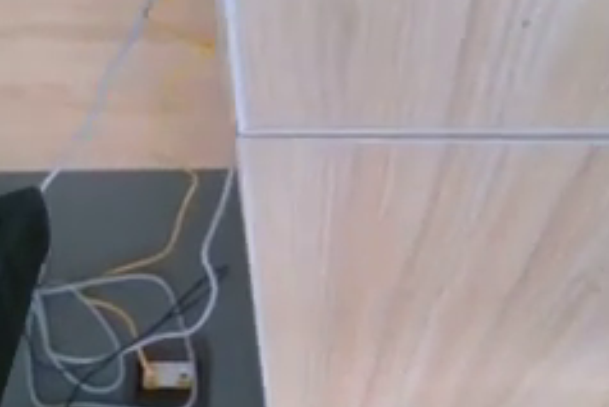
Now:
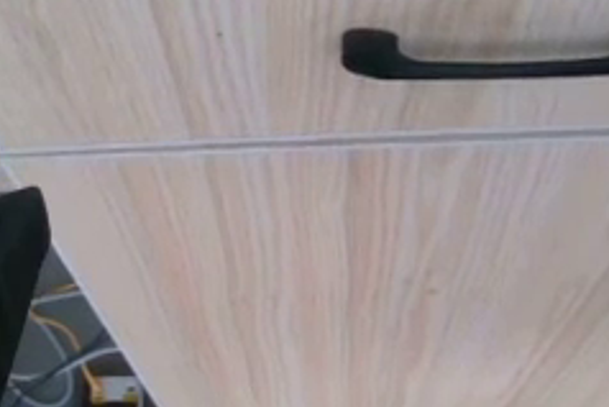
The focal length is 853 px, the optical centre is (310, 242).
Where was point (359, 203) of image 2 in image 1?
[573, 199]
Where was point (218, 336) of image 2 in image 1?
[363, 327]
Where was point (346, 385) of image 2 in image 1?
[463, 378]
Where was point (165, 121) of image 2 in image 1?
[426, 109]
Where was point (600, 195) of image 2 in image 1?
out of view
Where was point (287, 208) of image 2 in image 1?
[500, 201]
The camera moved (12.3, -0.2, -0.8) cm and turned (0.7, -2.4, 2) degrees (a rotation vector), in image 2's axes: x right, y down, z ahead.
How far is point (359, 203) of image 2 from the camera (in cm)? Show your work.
Same point in image 1: (573, 199)
Lens distortion: small
Corrected for the turn = (573, 199) rotated by (-0.7, 2.4, -2) degrees = (611, 199)
Disparity in x = 611 - 359 = 252 px
Pixels from centre = 611 - 310 = 301 px
Depth = (focal length × move right - pixels from centre × move ahead) / disparity = (853 × 12.3 - 301 × (-0.8)) / 252 = (10491.9 - (-240.8)) / 252 = 10732.7 / 252 = 42.6 cm
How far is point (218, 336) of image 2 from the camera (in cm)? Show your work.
Same point in image 1: (363, 327)
Lens distortion: small
Corrected for the turn = (363, 327) rotated by (-0.7, 2.4, -2) degrees = (402, 335)
Disparity in x = 402 - 218 = 184 px
Pixels from centre = 402 - 310 = 92 px
Depth = (focal length × move right - pixels from centre × move ahead) / disparity = (853 × 12.3 - 92 × (-0.8)) / 184 = (10491.9 - (-73.6)) / 184 = 10565.5 / 184 = 57.4 cm
